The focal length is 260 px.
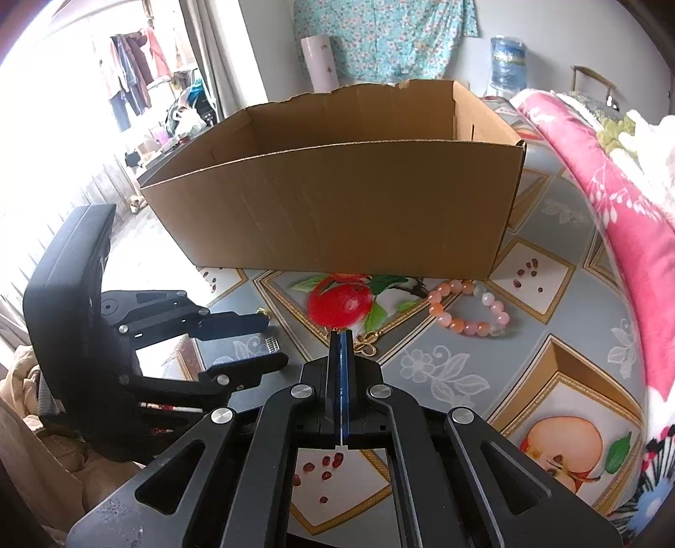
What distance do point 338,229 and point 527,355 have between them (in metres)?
0.166

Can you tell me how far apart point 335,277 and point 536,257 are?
18.9cm

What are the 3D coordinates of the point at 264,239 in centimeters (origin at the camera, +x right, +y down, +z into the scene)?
(-6.6, -3.4, 20.8)

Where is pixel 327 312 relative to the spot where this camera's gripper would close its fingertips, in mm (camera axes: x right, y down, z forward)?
(-15, -11, 79)

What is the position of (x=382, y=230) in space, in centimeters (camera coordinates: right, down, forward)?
(2.6, -3.4, 17.7)

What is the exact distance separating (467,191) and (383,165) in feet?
0.169

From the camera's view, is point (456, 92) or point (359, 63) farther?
point (359, 63)

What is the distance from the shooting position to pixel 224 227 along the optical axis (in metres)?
0.204

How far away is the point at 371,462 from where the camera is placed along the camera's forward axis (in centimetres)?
13.2

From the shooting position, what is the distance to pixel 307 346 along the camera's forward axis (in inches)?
7.59

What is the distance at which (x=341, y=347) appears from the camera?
0.354 ft

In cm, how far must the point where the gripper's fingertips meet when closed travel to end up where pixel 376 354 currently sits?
5.6

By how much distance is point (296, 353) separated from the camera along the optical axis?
0.625 ft

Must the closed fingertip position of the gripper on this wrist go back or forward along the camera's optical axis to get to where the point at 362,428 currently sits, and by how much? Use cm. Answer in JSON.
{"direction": "back", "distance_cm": 5.8}

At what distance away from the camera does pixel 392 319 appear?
0.634 feet

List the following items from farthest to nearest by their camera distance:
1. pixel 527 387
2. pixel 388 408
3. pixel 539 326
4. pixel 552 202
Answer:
pixel 552 202 > pixel 539 326 > pixel 527 387 > pixel 388 408

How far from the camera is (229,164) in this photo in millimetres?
149

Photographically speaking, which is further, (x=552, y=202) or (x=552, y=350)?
(x=552, y=202)

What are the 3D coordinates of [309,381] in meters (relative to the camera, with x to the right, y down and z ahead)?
(-0.013, 0.037, 0.091)

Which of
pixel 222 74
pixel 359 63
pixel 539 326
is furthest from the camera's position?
pixel 359 63

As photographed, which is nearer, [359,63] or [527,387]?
[527,387]

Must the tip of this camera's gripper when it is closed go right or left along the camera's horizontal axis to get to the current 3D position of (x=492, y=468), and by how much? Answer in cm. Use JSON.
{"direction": "right", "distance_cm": 4.0}

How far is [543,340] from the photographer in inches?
5.88

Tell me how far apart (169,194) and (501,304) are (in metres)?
0.287

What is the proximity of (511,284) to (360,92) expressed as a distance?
29.2 cm

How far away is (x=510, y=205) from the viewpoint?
134 millimetres

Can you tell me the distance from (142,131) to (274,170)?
9.056 feet
